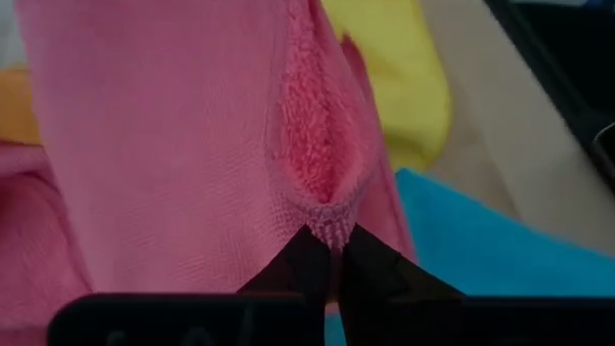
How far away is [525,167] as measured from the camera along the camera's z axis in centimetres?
20.2

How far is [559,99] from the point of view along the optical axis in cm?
22.2

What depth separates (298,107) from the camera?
0.096 meters

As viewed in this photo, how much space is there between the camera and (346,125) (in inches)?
3.75

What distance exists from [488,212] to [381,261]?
0.389 ft

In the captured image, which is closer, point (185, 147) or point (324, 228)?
point (324, 228)

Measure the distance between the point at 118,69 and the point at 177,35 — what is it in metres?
0.026

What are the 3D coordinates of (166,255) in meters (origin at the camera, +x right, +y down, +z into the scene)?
(-0.050, 0.029, 0.115)

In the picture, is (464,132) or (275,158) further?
(464,132)

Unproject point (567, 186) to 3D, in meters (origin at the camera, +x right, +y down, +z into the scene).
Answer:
(0.154, 0.008, 0.195)

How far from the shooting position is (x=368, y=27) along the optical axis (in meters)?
0.243

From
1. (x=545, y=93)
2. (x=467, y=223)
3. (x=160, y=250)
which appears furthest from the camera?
(x=545, y=93)

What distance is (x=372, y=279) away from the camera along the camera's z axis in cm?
6.6

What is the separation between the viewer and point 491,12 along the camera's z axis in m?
0.259

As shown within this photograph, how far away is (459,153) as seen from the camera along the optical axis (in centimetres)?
20.7

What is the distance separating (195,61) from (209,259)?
72mm

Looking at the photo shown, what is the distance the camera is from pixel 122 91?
12.5 cm

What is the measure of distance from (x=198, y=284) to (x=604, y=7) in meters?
0.346

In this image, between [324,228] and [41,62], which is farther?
[41,62]

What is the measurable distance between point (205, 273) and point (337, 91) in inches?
2.93

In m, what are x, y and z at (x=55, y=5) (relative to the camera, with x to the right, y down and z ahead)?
(-0.095, -0.063, 0.122)

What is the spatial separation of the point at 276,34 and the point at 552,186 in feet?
0.604

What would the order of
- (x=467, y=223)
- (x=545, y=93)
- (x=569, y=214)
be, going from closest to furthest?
(x=467, y=223) < (x=569, y=214) < (x=545, y=93)
